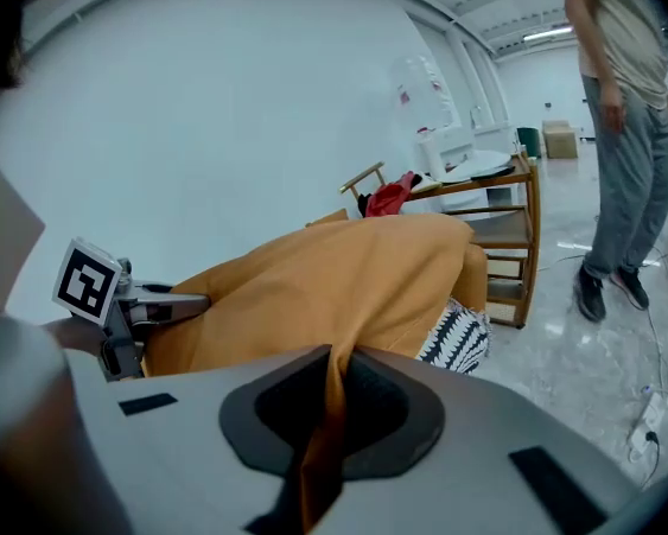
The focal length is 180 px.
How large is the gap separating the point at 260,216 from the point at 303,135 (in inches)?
16.95

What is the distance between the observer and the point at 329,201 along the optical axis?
839 mm

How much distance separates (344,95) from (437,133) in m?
0.54

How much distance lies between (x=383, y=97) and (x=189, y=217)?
4.136 feet

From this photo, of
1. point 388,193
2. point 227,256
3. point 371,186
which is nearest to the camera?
point 388,193

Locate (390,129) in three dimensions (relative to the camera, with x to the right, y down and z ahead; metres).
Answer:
(0.345, -0.835, 0.897)

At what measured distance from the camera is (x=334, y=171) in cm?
81.6

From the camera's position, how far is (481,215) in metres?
0.67

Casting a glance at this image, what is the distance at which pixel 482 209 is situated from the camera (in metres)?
0.63

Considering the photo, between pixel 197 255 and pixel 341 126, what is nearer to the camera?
pixel 197 255

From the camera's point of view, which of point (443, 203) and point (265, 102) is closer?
point (265, 102)

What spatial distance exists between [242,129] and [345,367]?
912mm

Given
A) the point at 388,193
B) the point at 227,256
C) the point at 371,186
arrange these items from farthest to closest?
the point at 371,186
the point at 227,256
the point at 388,193

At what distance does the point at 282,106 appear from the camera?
0.64 meters

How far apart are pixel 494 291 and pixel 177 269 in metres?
1.48

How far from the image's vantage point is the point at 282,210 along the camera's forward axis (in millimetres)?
759

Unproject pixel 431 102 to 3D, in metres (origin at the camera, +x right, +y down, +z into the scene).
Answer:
(0.493, -0.832, 0.639)

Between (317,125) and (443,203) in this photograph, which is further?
(443,203)

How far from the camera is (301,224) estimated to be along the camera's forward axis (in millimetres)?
808

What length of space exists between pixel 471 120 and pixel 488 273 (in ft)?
7.60

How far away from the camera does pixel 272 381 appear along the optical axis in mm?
66

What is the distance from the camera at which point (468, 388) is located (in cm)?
5.3

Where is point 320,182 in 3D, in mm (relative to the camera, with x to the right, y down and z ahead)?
(-63, -406, 802)
